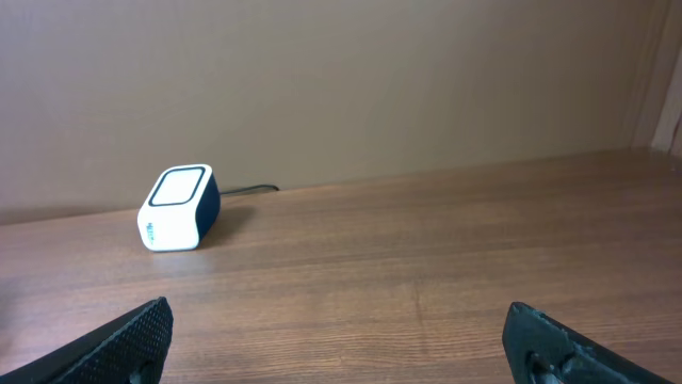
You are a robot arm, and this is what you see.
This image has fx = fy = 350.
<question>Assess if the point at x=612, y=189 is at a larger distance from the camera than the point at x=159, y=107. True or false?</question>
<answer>false</answer>
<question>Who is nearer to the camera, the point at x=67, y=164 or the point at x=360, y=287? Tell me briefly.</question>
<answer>The point at x=360, y=287 sits closer.</answer>
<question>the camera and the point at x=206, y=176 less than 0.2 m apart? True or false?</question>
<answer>false</answer>
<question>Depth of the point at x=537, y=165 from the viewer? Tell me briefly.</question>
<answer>Its depth is about 0.602 m.</answer>
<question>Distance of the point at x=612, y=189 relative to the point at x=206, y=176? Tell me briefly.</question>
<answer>Best guess: 0.601 m.</answer>
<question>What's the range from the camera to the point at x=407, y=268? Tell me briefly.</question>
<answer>Depth: 0.396 m.</answer>
